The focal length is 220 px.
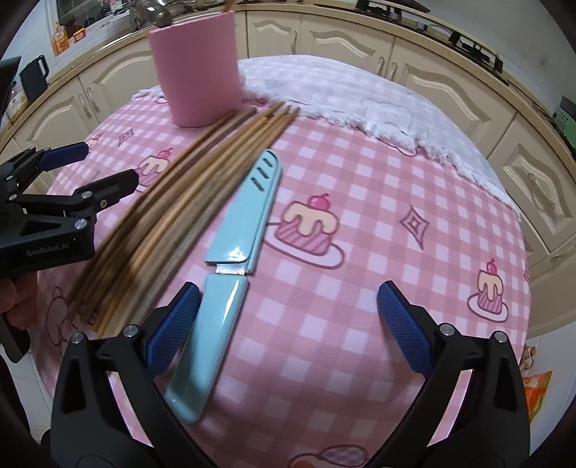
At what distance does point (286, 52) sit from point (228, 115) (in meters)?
0.87

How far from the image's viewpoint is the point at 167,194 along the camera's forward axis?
0.14 metres

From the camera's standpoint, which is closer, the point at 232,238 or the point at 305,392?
the point at 305,392

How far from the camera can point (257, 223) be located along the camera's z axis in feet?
0.43

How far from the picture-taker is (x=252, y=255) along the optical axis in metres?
0.12

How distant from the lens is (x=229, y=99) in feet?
0.62

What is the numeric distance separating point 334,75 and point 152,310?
1.104 ft

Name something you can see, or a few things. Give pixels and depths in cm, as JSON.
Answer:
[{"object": "light blue knife", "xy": [230, 252], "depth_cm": 12.1}, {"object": "white fringed cloth", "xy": [359, 94], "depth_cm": 23.4}]

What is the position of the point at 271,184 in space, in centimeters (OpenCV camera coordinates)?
(-1.3, -2.6, 15.0)

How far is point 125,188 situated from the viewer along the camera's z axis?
0.12m

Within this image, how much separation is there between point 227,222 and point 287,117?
123 mm

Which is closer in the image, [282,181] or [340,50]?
[282,181]

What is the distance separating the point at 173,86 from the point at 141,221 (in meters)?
0.12

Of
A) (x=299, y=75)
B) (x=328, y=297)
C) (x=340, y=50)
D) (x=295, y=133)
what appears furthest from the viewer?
(x=340, y=50)

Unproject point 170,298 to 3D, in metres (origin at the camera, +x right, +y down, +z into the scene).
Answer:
(-0.069, 0.045, 0.110)

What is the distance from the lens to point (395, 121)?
0.666 feet

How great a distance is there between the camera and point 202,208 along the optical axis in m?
0.14

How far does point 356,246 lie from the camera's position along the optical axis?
13.2cm
